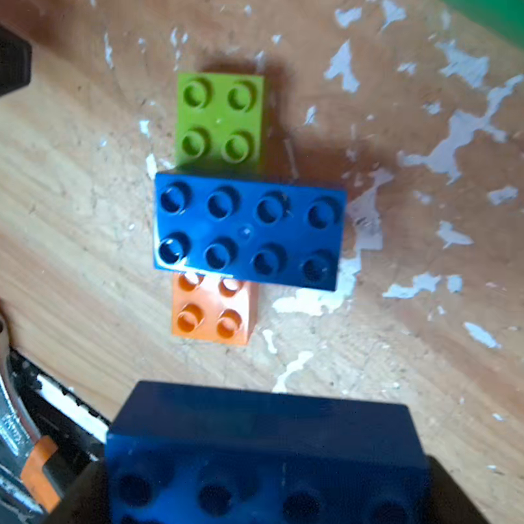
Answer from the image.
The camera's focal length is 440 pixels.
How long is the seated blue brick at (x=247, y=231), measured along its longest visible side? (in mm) About 63 mm.
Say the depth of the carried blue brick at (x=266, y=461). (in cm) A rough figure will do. About 8 cm.
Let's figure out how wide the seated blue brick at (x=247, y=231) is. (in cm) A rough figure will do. About 3 cm.
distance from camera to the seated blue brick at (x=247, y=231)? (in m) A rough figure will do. About 0.14 m.
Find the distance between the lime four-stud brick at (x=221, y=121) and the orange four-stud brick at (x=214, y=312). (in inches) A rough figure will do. About 3 in.
